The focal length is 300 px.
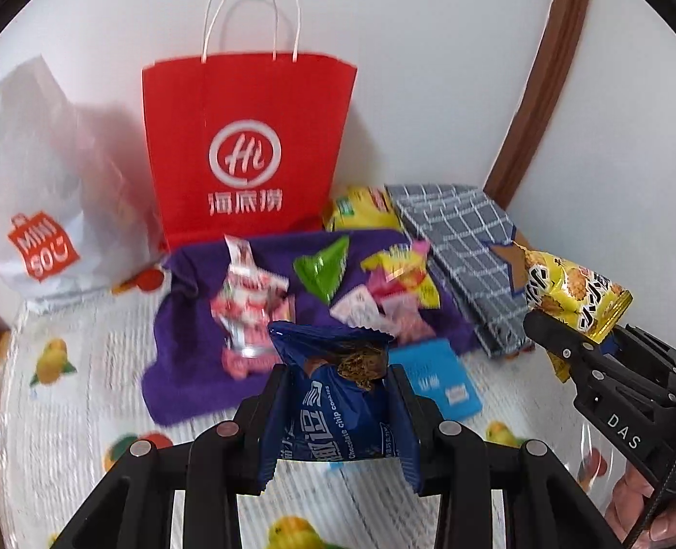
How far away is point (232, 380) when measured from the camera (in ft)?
0.778

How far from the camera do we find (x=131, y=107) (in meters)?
0.279

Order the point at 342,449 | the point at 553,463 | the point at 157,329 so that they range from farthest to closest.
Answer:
the point at 157,329 → the point at 342,449 → the point at 553,463

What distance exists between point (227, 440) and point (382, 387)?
5.9 cm

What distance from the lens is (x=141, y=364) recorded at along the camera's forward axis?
0.260 metres

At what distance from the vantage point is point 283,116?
0.290m

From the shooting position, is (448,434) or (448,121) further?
(448,121)

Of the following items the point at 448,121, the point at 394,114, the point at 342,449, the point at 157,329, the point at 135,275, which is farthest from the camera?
the point at 448,121

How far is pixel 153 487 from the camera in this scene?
0.047 m

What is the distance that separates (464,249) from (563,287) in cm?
35.9

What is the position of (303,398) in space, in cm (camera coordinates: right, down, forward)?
(-1.2, 4.4, 9.9)

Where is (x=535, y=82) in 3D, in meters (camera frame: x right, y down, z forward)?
(0.418, -0.423, 0.429)

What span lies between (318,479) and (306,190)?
1.079 feet

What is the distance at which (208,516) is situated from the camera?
4.0cm

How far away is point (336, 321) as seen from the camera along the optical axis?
34.4 cm

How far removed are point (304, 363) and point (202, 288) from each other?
0.288 metres

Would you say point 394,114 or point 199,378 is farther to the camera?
point 394,114

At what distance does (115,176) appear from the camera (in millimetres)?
281

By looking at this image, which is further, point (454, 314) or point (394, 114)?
point (394, 114)

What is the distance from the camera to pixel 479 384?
0.314 m

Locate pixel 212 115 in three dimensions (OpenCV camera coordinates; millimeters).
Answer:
(-131, -171, 262)

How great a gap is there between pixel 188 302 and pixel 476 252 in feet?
1.470

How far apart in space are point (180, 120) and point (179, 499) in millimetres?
365
